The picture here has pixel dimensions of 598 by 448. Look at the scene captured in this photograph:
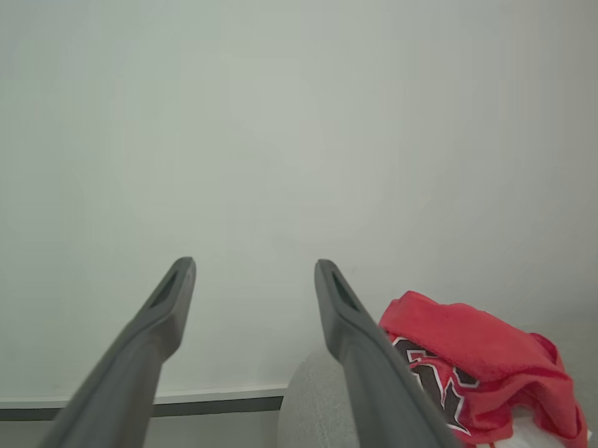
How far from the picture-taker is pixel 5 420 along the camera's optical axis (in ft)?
1.973

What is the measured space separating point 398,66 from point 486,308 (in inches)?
21.57

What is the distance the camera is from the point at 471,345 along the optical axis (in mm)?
261

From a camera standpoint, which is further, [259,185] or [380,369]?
[259,185]

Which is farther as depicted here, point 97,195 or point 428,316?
point 97,195

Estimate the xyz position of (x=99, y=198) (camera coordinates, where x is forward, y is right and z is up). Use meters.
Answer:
(0.547, -0.382, 0.052)

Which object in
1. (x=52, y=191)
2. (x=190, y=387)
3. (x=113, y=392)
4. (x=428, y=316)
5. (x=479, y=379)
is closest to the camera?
(x=113, y=392)

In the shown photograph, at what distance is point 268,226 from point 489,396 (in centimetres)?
44.8

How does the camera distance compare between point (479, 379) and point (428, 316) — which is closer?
point (479, 379)

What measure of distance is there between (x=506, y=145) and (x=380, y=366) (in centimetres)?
70.5

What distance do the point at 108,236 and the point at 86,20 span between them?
14.88 inches

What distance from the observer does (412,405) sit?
2.32 inches

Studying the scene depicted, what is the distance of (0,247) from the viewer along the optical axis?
53.3 cm

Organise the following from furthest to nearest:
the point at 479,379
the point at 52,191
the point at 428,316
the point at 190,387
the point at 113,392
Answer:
the point at 190,387 → the point at 52,191 → the point at 428,316 → the point at 479,379 → the point at 113,392

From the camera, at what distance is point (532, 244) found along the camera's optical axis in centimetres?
69.7

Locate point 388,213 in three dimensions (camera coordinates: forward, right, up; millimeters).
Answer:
(639, 176, 21)

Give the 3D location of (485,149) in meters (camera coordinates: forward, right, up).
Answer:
(0.634, 0.353, 0.142)

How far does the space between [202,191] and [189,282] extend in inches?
20.18

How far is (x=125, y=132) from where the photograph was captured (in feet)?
1.748

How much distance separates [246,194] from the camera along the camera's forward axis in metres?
0.590

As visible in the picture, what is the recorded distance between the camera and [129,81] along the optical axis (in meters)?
0.517

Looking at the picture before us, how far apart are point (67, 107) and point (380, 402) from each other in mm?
667

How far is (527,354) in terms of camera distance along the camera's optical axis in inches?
9.48
